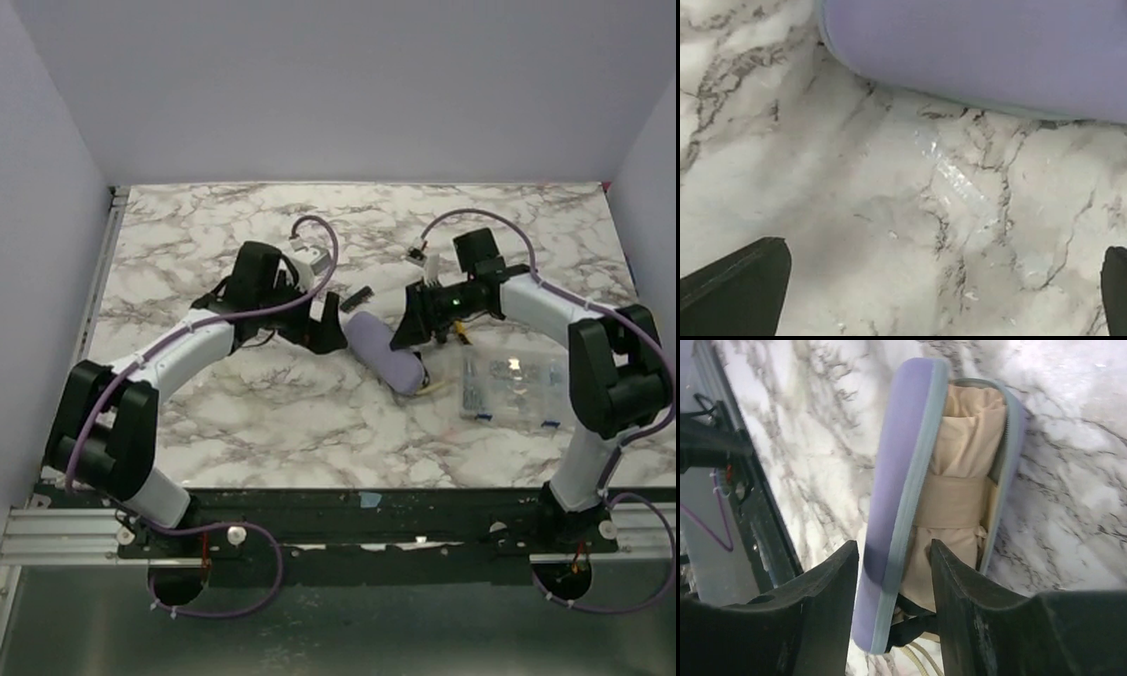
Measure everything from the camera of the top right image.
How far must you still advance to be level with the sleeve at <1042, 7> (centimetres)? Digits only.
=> 7.2
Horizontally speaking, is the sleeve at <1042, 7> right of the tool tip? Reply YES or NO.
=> YES
